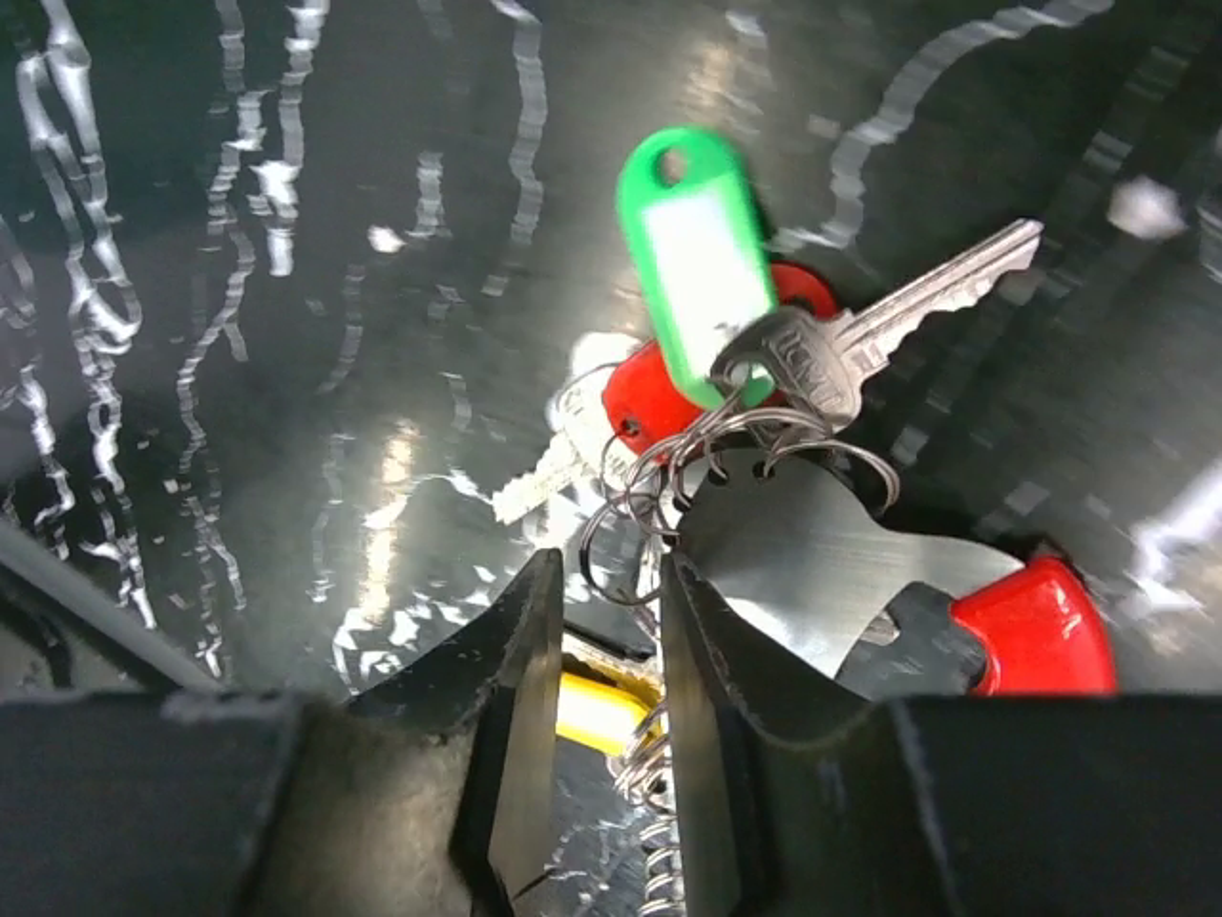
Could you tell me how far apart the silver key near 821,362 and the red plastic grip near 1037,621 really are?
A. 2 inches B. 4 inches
A

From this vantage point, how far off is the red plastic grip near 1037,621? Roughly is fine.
5 inches.

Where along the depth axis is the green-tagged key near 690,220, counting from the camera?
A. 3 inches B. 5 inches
B

